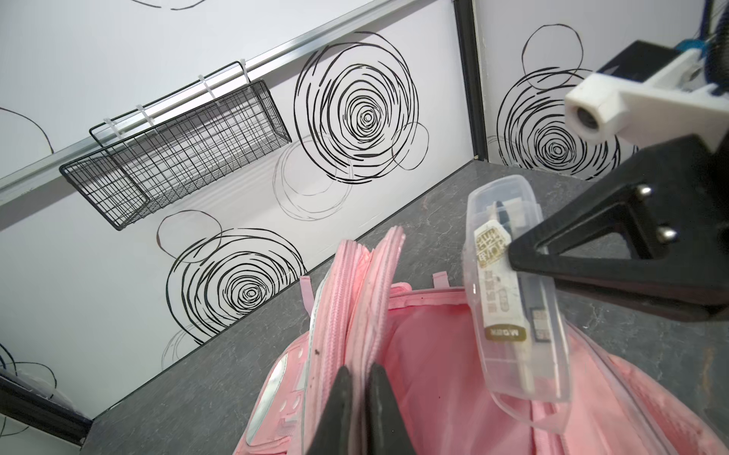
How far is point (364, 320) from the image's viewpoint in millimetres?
110

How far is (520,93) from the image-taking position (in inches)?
24.14

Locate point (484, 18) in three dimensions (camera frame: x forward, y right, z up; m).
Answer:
(0.601, 0.289, 0.471)

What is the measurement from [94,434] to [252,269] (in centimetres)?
42.1

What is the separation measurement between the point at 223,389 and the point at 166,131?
0.456 m

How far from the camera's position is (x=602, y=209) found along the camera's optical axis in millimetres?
136

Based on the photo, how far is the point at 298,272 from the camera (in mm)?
687

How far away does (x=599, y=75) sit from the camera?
16.0 cm

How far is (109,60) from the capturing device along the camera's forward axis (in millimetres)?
413

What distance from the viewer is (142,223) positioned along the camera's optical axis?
519 mm

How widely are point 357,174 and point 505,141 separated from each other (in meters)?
0.431

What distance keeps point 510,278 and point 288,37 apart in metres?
0.566

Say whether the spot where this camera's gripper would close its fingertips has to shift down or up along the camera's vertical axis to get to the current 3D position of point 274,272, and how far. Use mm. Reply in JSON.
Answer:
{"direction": "down", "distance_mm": 50}

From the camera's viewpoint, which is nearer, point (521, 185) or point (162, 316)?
point (521, 185)

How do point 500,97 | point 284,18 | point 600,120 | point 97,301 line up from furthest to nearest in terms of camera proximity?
point 500,97 → point 97,301 → point 284,18 → point 600,120

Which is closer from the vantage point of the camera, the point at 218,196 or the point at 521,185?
the point at 521,185

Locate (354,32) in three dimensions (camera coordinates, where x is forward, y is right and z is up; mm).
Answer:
(551, -18, 404)

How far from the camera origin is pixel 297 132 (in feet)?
1.900

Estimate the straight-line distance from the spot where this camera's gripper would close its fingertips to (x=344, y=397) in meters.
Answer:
0.021

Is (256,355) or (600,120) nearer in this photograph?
(600,120)

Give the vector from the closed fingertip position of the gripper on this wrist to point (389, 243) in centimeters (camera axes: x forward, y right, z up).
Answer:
(4.8, 1.6, 4.4)

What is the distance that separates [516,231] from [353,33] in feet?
1.872

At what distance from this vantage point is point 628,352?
291 millimetres

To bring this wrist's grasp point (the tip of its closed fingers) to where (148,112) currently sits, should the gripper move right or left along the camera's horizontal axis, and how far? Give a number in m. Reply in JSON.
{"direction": "left", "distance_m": 0.360}

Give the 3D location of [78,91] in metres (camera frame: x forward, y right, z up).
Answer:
(0.412, -0.460, 0.212)

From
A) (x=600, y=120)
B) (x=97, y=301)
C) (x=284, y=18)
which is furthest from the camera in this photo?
(x=97, y=301)

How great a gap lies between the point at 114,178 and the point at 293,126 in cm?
33.3
